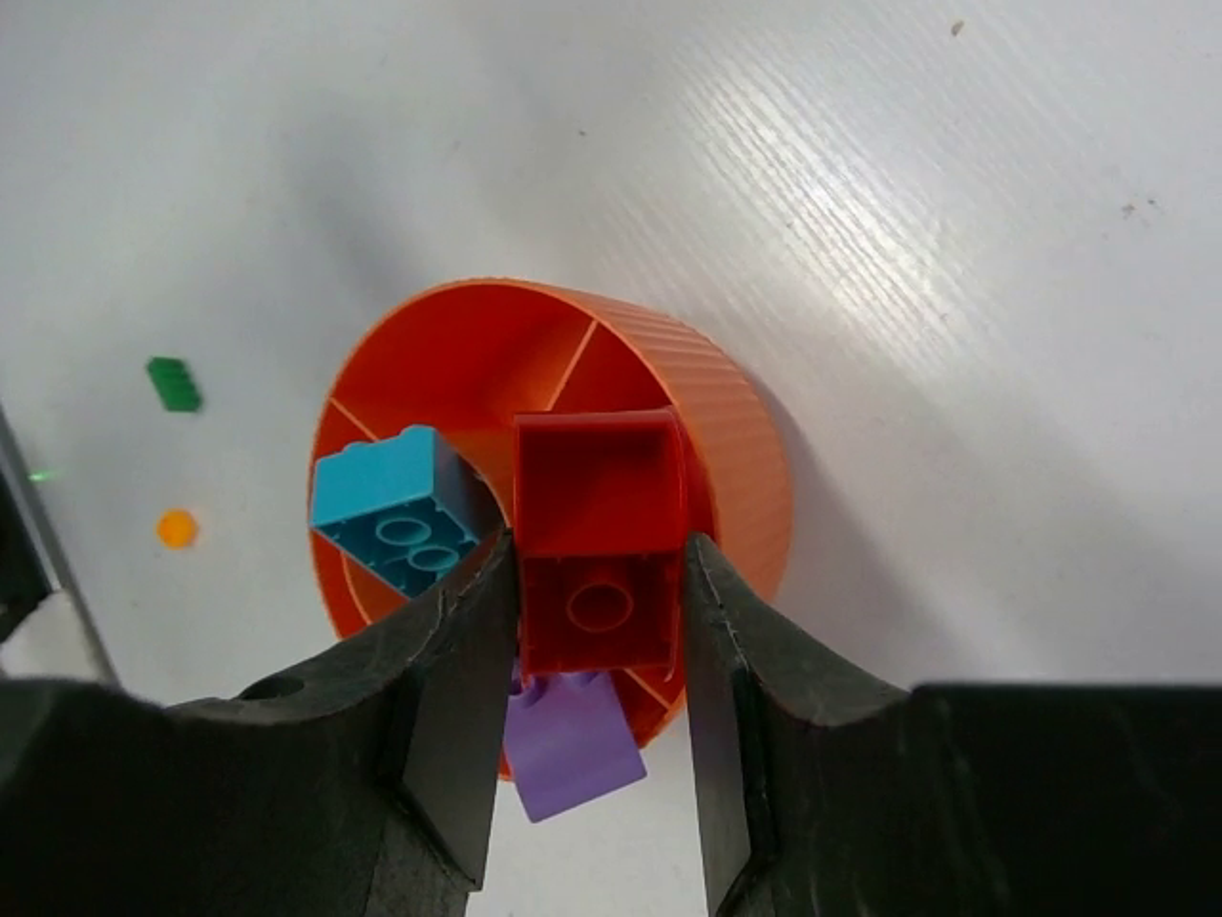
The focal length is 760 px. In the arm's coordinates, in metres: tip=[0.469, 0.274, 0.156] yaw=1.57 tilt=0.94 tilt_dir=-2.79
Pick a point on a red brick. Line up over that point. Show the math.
Red brick: pixel (598, 545)
Going straight down, the gripper lands at: (599, 548)
Gap right in the picture ≈ 0.003 m
Gap up in the picture ≈ 0.001 m
Picture right, in the arm's axes = (cos(yaw), sin(yaw)) = (cos(1.57), sin(1.57)) = (0.001, 1.000)
Picture up, in the arm's axes = (-sin(yaw), cos(yaw)) = (-1.000, 0.001)
Move = gap right · picture right + gap up · picture up = 0.003 · (0.001, 1.000) + 0.001 · (-1.000, 0.001) = (-0.001, 0.003) m
Goal = tip + move = (0.469, 0.274) + (-0.001, 0.003) = (0.468, 0.277) m
Distance to move = √((-0.001)² + 0.003²) = 0.003 m
Lined up before the move (within 0.02 m)? 0.003 < 0.02, so yes
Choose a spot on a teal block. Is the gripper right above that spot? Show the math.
Teal block: pixel (398, 512)
Going straight down, the gripper lands at: (599, 548)
Gap right in the picture ≈ -0.052 m
Gap up in the picture ≈ 0.004 m
Picture right, in the arm's axes = (cos(yaw), sin(yaw)) = (cos(1.57), sin(1.57)) = (0.001, 1.000)
Picture up, in the arm's axes = (-sin(yaw), cos(yaw)) = (-1.000, 0.001)
Move = gap right · picture right + gap up · picture up = -0.052 · (0.001, 1.000) + 0.004 · (-1.000, 0.001) = (-0.004, -0.052) m
Goal = tip + move = (0.469, 0.274) + (-0.004, -0.052) = (0.465, 0.222) m
Distance to move = √((-0.004)² + (-0.052)²) = 0.052 m
Lined up (within 0.02 m)? 0.052 ≥ 0.02, so no
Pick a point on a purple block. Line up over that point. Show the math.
Purple block: pixel (569, 746)
Going straight down, the gripper lands at: (599, 548)
Gap right in the picture ≈ -0.024 m
Gap up in the picture ≈ -0.055 m
Picture right, in the arm's axes = (cos(yaw), sin(yaw)) = (cos(1.57), sin(1.57)) = (0.001, 1.000)
Picture up, in the arm's axes = (-sin(yaw), cos(yaw)) = (-1.000, 0.001)
Move = gap right · picture right + gap up · picture up = -0.024 · (0.001, 1.000) + (-0.055) · (-1.000, 0.001) = (0.055, -0.024) m
Goal = tip + move = (0.469, 0.274) + (0.055, -0.024) = (0.524, 0.250) m
Distance to move = √(0.055² + (-0.024)²) = 0.060 m
Lined up before the move (within 0.02 m)? 0.060 ≥ 0.02, so no
